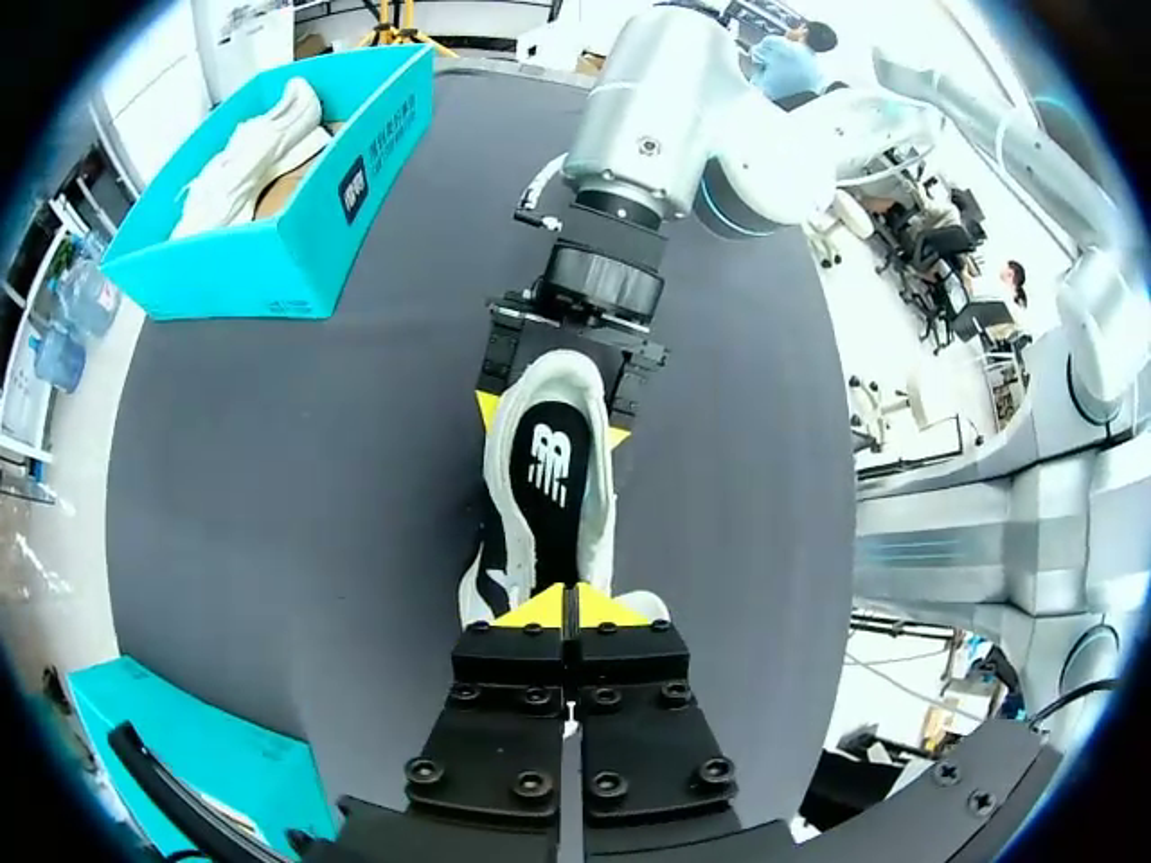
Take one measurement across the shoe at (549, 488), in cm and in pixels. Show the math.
Physical span: about 8.1 cm
Endpoints: (488, 488), (612, 488)
Span in the image = 612 - 488 = 124 px
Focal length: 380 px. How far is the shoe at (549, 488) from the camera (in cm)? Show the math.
Depth = focal length * physical span / span in the image = 380 * 8.1 / 124 = 24.8 cm
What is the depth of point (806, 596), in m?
0.369
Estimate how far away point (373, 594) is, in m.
0.263
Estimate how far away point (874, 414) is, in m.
1.527
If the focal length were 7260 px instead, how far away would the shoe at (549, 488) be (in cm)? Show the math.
Depth = focal length * physical span / span in the image = 7260 * 8.1 / 124 = 474.2 cm
